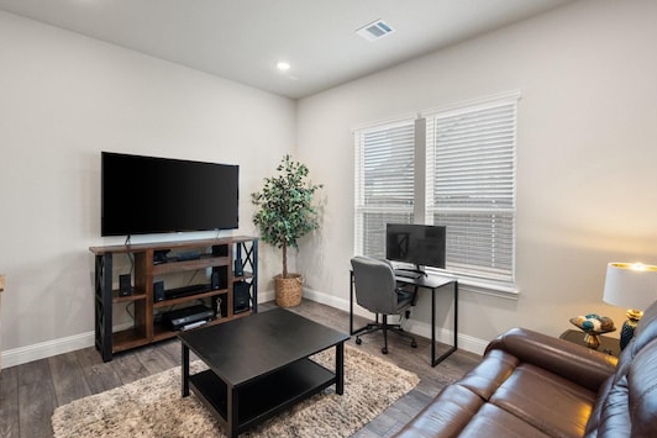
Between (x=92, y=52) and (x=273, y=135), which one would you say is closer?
(x=92, y=52)

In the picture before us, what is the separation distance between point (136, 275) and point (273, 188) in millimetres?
1827

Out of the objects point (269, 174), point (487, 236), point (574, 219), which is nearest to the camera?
point (574, 219)

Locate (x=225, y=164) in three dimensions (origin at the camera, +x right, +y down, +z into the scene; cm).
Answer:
(-123, -67, 395)

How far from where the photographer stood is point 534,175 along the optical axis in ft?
8.62

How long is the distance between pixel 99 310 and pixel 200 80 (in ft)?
8.60

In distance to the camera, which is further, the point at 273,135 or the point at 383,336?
the point at 273,135

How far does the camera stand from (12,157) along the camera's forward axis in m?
2.76

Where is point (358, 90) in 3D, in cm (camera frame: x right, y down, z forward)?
(38, -159, 394)

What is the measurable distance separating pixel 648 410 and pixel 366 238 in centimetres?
328

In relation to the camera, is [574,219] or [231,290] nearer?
[574,219]

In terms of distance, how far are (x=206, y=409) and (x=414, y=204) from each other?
2.52 metres

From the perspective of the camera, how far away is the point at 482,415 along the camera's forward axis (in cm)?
141

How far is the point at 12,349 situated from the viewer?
2.86 m

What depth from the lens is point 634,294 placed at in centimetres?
179

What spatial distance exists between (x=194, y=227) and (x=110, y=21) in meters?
2.02

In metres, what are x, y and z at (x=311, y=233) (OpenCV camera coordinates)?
(-0.23, 0.20, 4.68)

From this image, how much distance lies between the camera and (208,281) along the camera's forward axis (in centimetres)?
390

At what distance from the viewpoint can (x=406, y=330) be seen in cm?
353

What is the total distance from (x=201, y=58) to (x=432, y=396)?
3799 mm

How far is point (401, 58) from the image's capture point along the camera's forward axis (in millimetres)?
3354

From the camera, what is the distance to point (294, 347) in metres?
2.16

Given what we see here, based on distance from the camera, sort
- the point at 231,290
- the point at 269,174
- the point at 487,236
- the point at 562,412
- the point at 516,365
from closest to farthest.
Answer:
the point at 562,412, the point at 516,365, the point at 487,236, the point at 231,290, the point at 269,174
